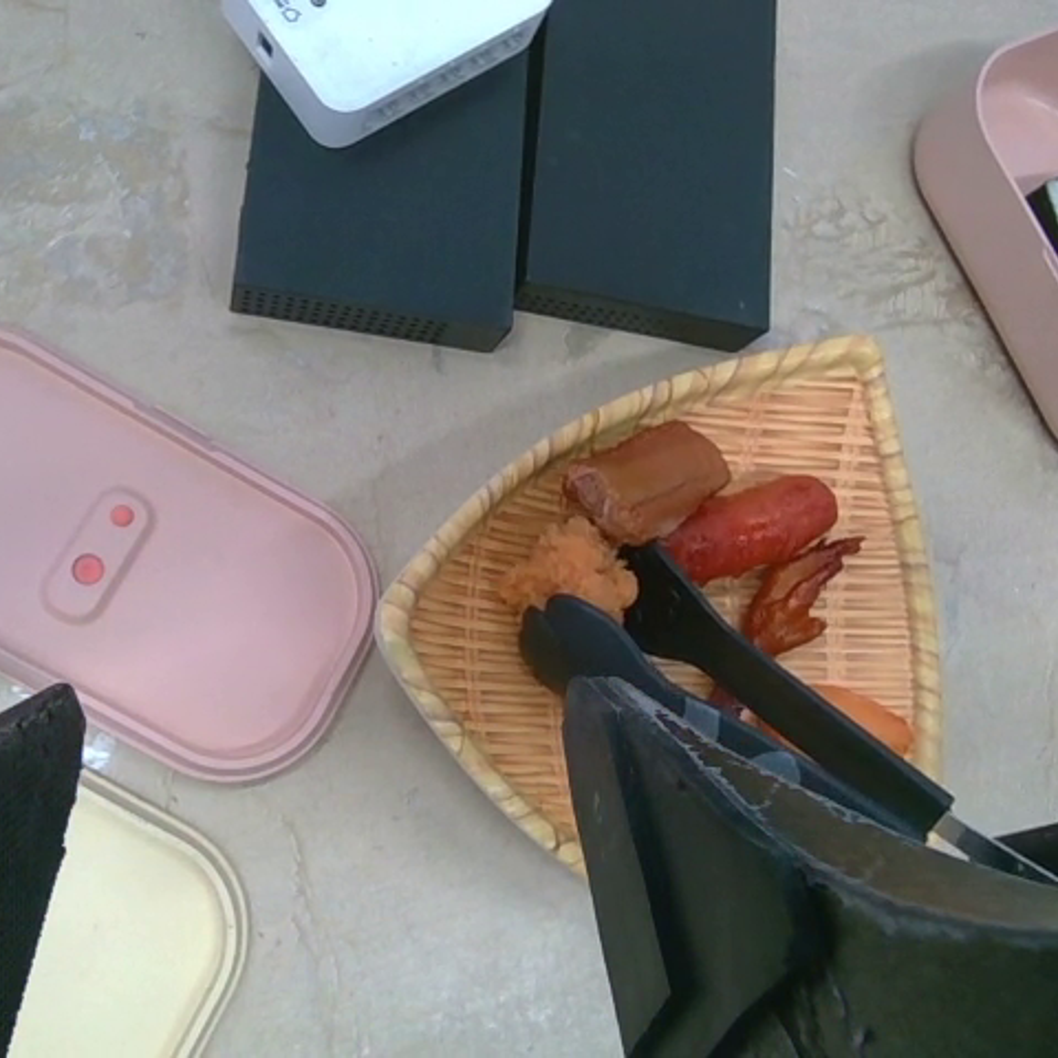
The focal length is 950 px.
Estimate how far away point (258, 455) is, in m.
0.338
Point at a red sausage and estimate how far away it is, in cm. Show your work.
Location: (754, 527)
Edge pixels: (740, 491), (763, 565)
Span in the image = sqrt((763 - 740)**2 + (565 - 491)**2) = 77 px
True span ~ 2.8 cm
Distance = focal length * true span / span in the image = 950 * 2.8 / 77 = 34.5 cm
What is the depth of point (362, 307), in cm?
33.1
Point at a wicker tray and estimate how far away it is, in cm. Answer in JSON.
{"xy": [792, 408], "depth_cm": 35.5}
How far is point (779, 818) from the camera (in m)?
0.090
